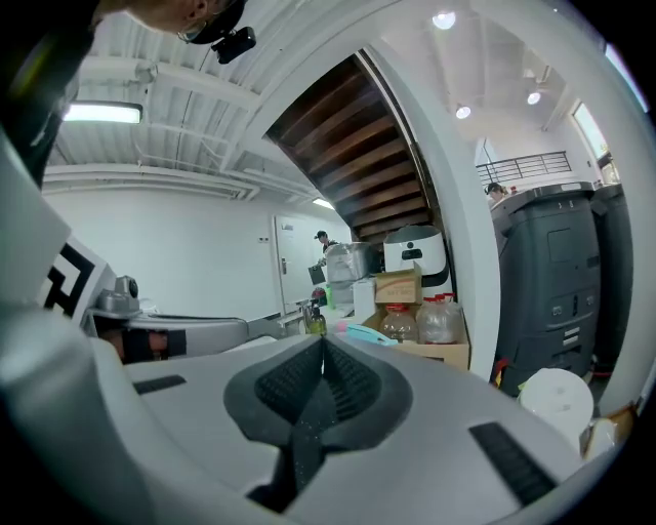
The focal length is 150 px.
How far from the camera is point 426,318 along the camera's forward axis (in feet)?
2.659

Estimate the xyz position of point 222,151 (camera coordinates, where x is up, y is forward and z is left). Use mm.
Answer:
(1482, 1621, 1440)

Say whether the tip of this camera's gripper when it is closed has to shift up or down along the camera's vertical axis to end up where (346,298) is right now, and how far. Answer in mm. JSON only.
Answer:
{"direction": "down", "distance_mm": 380}

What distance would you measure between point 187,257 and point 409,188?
3.156 metres

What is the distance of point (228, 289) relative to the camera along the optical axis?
215.8 centimetres

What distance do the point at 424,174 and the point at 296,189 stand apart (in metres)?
2.160

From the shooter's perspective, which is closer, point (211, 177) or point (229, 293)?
point (211, 177)

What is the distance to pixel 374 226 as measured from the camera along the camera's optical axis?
8.138ft

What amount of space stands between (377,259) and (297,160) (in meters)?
1.594

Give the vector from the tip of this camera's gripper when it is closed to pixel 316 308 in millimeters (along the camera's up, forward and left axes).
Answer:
(-122, 433, 36)

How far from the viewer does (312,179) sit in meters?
1.887

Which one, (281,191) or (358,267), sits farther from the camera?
(281,191)

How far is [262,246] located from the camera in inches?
106.57

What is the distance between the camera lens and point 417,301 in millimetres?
933

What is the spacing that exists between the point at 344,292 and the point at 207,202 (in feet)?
8.168

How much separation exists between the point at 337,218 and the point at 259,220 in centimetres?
238.0

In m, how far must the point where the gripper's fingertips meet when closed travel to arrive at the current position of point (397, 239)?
1.309

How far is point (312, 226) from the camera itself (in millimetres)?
3694

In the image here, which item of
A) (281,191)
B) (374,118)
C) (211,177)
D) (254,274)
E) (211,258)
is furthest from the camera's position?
(281,191)

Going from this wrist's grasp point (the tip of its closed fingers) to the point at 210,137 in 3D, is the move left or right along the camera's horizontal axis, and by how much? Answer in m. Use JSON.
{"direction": "left", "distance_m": 1.249}

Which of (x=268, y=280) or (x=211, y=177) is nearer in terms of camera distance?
(x=211, y=177)

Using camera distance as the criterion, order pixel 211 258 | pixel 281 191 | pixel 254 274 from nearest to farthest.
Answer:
pixel 211 258
pixel 254 274
pixel 281 191

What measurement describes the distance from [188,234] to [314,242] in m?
2.535

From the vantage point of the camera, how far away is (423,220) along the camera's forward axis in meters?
2.016

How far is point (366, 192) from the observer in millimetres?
2011

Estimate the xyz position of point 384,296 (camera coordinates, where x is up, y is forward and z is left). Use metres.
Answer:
(-0.274, 1.076, -0.415)

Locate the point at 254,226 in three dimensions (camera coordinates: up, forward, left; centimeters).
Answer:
(60.3, 262.2, 133.0)
